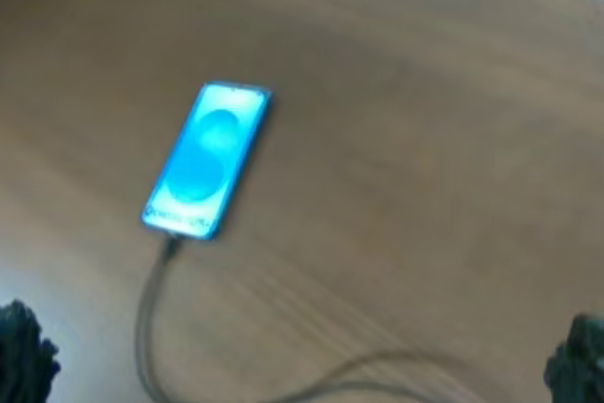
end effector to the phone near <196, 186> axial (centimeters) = 37.3
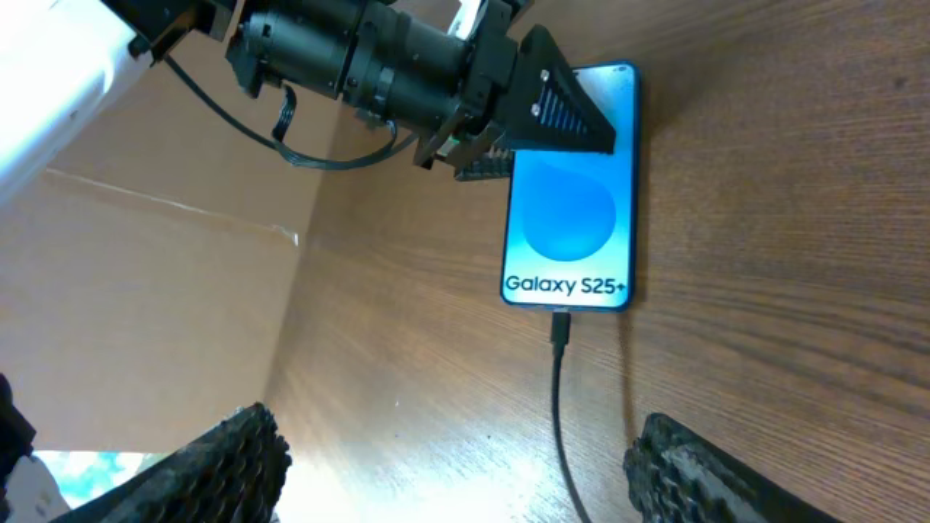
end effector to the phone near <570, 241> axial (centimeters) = 19.9
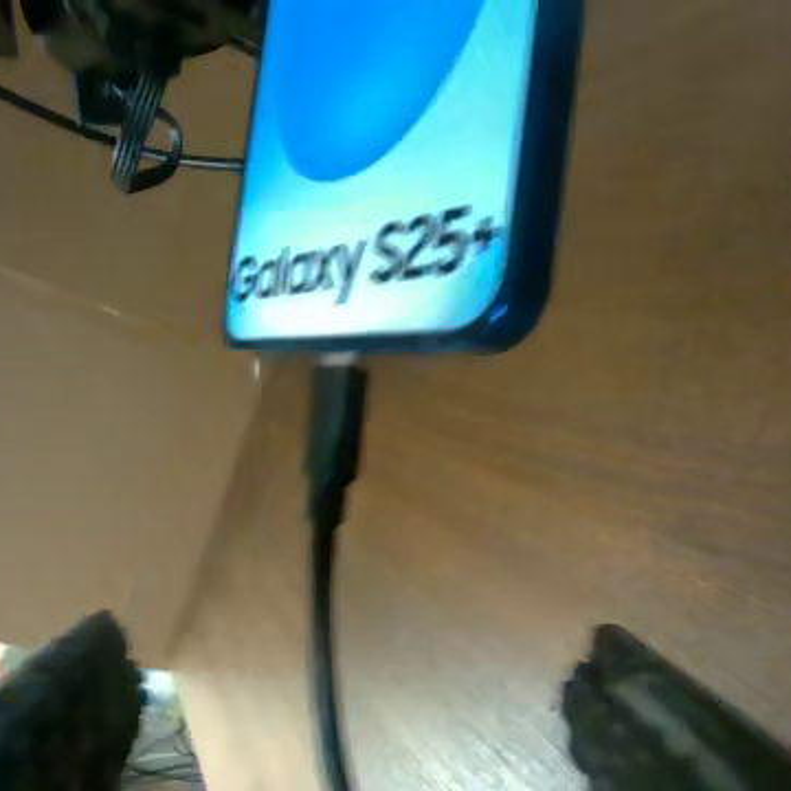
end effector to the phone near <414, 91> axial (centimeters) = 4.0
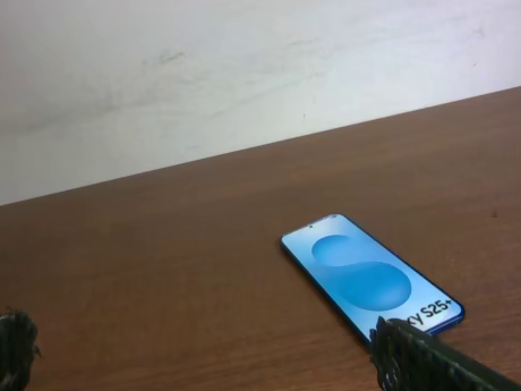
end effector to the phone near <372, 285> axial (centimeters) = 17.3
